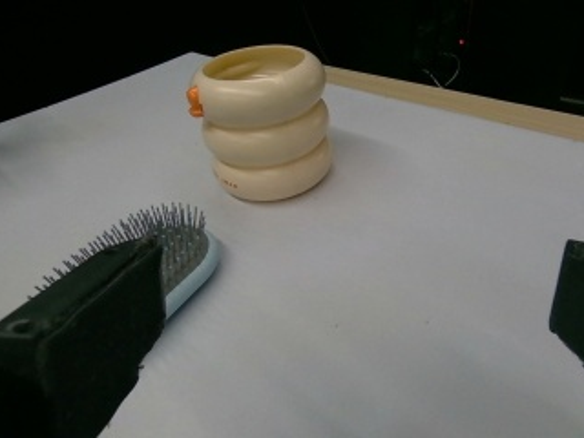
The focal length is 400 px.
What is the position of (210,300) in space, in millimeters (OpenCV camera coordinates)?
(-51, 52, 256)

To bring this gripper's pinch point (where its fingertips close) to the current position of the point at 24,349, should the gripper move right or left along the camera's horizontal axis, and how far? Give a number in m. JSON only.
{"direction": "left", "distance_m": 0.052}

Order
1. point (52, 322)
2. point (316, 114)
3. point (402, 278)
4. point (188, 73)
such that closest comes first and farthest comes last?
point (52, 322), point (402, 278), point (316, 114), point (188, 73)

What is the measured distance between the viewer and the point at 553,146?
1.087ft

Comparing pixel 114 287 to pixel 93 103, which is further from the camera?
pixel 93 103

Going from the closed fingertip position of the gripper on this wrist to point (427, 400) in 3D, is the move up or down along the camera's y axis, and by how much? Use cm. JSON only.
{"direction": "down", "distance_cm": 8.1}

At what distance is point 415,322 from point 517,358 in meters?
0.053

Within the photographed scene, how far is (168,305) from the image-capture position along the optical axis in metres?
0.237

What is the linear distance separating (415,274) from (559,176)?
0.521 ft

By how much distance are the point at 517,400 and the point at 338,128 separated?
0.297 meters

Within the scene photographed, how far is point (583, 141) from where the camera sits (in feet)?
1.179

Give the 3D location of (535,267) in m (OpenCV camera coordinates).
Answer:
(0.150, 0.030, 0.234)

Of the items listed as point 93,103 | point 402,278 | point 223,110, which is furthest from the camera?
point 93,103

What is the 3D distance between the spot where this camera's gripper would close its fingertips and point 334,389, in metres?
0.117

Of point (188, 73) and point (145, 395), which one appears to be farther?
point (188, 73)

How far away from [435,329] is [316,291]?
74 millimetres

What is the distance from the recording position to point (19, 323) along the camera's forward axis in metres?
0.059

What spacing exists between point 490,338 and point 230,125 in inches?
8.35

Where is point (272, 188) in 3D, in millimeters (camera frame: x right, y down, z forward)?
(-14, -23, 311)

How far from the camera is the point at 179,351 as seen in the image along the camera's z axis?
0.231 metres

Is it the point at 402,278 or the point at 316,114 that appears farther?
the point at 316,114

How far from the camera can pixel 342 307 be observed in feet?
0.774

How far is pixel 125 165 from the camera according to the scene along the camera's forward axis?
0.412 m

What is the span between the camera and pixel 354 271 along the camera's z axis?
0.840ft

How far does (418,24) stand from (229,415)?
1485 mm

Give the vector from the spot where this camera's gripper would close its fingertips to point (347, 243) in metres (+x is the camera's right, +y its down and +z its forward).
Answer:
(0.023, 0.011, 0.166)

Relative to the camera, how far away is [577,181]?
0.291 meters
